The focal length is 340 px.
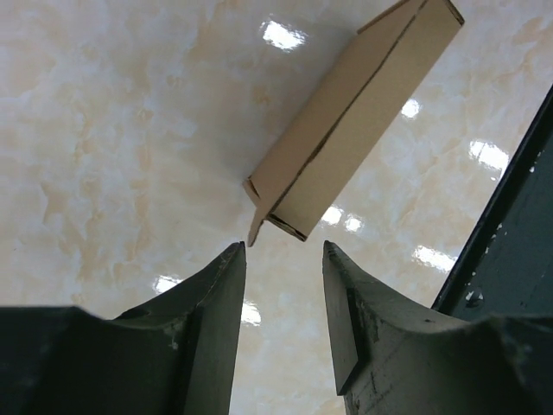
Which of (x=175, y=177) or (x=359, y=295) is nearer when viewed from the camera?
(x=359, y=295)

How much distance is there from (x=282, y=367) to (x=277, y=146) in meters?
0.180

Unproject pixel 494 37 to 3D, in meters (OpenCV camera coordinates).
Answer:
(0.162, -0.129, 0.253)

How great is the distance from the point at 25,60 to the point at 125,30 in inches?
2.45

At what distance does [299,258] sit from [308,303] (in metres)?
0.040

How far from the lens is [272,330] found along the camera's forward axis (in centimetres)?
27.1

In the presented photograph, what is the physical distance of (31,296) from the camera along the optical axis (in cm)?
23.3

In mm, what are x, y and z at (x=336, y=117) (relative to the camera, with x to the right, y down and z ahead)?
(26, -43, 159)

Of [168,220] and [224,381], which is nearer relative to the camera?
[224,381]

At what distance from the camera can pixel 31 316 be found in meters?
0.034

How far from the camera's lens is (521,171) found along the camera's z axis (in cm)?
28.1

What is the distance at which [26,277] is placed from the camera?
9.04 inches

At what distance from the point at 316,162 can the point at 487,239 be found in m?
0.214

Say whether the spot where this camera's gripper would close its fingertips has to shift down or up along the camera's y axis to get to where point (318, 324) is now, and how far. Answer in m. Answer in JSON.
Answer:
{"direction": "down", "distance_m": 0.077}

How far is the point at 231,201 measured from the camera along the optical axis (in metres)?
0.244

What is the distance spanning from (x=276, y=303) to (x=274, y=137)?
127 mm

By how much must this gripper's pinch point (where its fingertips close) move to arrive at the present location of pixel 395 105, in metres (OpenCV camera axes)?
(0.053, -0.068, 0.010)

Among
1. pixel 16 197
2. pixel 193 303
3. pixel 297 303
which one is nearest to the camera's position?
pixel 193 303

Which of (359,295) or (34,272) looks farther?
(34,272)

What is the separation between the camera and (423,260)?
0.282 meters

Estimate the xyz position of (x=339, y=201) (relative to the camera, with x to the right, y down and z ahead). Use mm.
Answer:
(44, -5, 258)

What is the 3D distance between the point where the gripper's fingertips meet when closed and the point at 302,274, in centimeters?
12.2

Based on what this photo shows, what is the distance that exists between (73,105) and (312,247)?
0.190 metres

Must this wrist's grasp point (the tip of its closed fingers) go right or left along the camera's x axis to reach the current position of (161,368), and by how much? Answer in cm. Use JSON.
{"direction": "left", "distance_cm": 2.1}

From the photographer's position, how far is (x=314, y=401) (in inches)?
11.50

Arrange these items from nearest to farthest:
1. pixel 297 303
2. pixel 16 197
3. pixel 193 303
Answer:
pixel 193 303 < pixel 16 197 < pixel 297 303

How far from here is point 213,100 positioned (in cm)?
22.8
